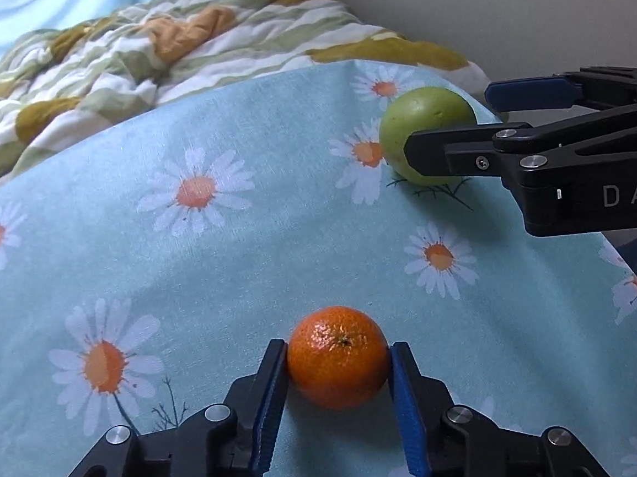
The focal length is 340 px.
Reading the photo row by row from the bottom, which of the orange mandarin at pixel (338, 355) or the apple would you reach first?
the orange mandarin
If the gripper is at the image centre, which way, right or left, must it move in the image to get away from the apple?
left
Suppose a haze effect is added that grows stronger toward the top of the picture; which of the orange mandarin at pixel (338, 355) or the apple looks hazier?
the apple
